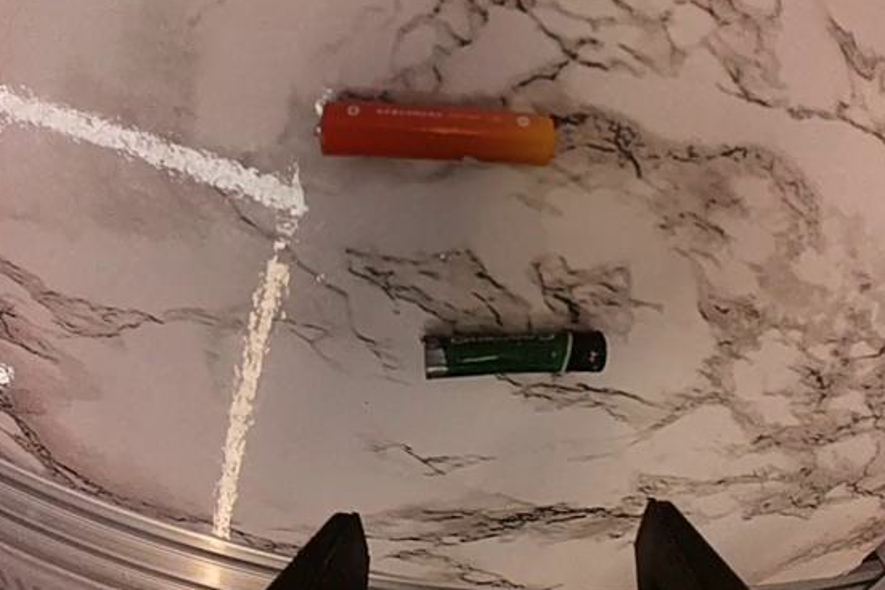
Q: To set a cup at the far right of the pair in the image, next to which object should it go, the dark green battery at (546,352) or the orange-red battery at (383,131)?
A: The dark green battery
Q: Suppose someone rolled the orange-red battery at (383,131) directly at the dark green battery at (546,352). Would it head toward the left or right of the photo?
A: Right
